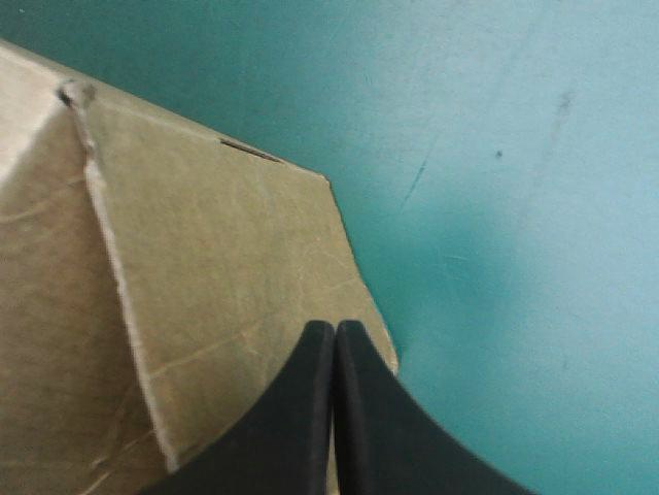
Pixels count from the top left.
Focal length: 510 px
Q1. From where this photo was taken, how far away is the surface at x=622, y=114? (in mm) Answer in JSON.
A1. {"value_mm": 236}

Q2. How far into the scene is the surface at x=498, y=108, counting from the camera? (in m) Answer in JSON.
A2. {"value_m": 0.249}

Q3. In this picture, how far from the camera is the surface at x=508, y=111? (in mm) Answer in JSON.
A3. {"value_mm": 248}

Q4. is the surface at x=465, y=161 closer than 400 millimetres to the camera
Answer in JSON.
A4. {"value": true}

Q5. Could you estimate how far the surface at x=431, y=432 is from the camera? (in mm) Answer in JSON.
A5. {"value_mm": 75}

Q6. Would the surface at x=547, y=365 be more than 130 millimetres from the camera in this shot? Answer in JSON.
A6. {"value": true}

